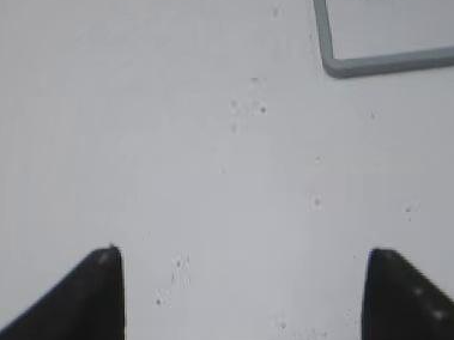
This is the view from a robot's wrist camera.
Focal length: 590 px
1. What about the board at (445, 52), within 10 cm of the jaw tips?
no
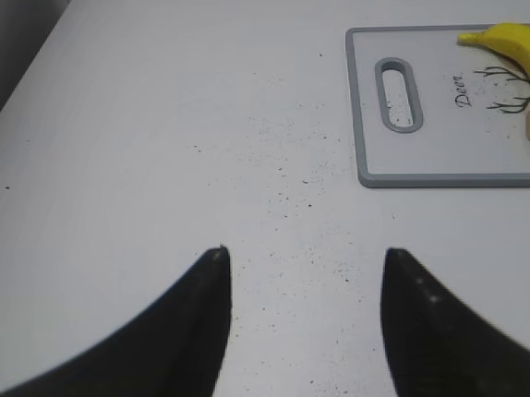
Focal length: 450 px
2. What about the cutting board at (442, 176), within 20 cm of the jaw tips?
no
